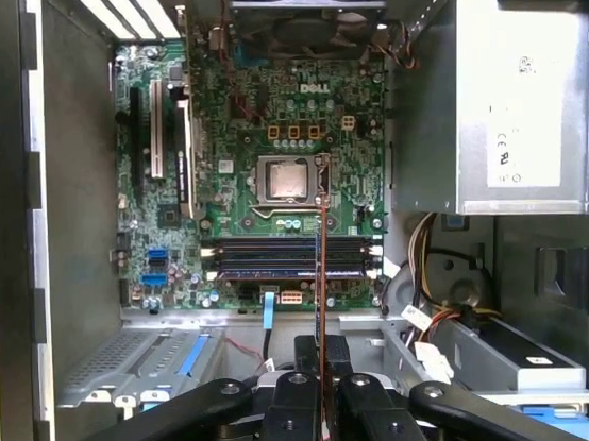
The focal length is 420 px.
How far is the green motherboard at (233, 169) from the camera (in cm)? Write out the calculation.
Real span ~ 24.3 cm
Edge pixels: (117, 169), (383, 171)
Apparent span = sqrt((383 - 117)**2 + (171 - 169)**2) = 266 px
Depth = focal length * real span / apparent span = 420 * 24.3 / 266 = 38.4 cm
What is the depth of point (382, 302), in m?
0.387
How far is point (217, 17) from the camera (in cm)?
32.7
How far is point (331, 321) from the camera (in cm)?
40.4
